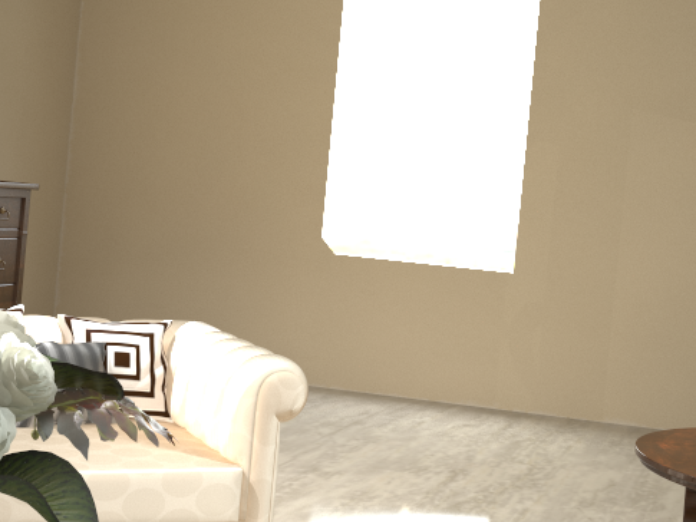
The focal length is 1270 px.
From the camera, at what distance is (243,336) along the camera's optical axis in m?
5.93

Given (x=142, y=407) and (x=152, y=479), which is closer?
(x=152, y=479)

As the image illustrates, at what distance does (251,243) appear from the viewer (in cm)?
591

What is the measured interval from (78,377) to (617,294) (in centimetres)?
403

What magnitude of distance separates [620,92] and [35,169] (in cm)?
264

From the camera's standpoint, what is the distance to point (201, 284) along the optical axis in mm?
5982

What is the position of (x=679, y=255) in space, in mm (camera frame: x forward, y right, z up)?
(5349, 1422, 21)

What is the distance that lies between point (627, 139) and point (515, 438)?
1.42 m

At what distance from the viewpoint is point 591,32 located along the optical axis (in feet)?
17.8

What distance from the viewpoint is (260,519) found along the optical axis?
2515mm

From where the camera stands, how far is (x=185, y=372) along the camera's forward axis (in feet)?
9.24

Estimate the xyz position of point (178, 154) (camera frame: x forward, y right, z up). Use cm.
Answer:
(600, -78, 50)

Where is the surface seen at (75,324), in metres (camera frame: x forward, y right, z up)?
(2.85, -0.59, -0.14)

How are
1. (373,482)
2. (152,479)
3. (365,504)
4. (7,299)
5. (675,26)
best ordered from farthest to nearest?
(675,26)
(7,299)
(373,482)
(365,504)
(152,479)

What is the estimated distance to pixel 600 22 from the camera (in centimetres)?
542

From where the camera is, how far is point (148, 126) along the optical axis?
6.04 meters

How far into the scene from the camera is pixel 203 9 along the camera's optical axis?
595 centimetres

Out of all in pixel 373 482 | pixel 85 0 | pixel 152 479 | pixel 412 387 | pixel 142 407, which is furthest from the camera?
pixel 85 0

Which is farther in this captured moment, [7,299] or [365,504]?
[7,299]

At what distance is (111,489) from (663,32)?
373cm

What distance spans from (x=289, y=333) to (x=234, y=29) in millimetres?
1416

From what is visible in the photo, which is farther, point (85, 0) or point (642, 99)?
point (85, 0)

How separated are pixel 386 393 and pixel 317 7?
177 centimetres
